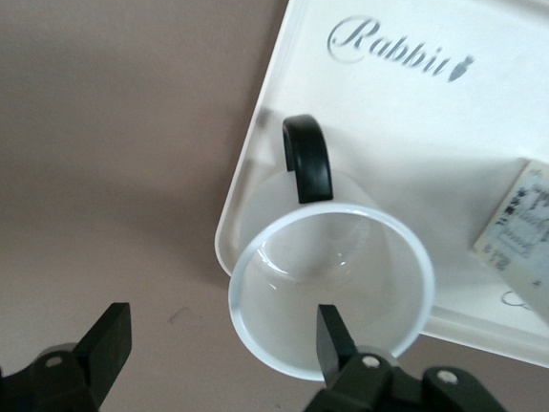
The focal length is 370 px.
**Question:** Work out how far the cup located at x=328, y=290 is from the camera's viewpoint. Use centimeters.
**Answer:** 24.6 centimeters.

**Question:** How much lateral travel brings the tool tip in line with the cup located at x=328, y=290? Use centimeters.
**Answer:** Right: 6.5 centimeters.

